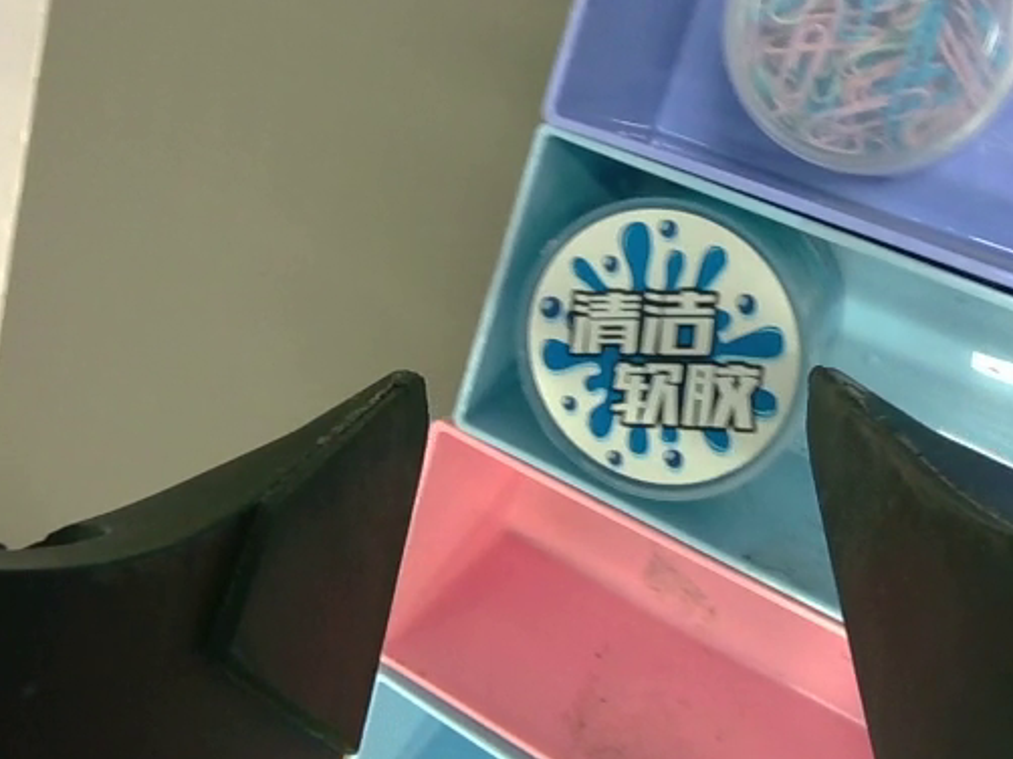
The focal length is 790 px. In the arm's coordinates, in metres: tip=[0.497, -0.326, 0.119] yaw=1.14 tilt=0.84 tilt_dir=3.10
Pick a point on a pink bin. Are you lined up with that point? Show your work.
Pink bin: pixel (590, 638)
Going straight down, the gripper lands at: (643, 372)
Error right in the picture ≈ -0.036 m
Error up in the picture ≈ -0.094 m
Picture right, in the arm's axes = (cos(yaw), sin(yaw)) = (cos(1.14), sin(1.14)) = (0.418, 0.909)
Picture up, in the arm's axes = (-sin(yaw), cos(yaw)) = (-0.909, 0.418)
Move = error right × picture right + error up × picture up = -0.036 × (0.418, 0.909) + (-0.094) × (-0.909, 0.418) = (0.070, -0.072) m
Target = tip + move = (0.497, -0.326) + (0.070, -0.072) = (0.567, -0.398) m
Distance to move = √(0.070² + (-0.072)²) = 0.100 m
Lined up (within 0.02 m)? 0.100 ≥ 0.02, so no
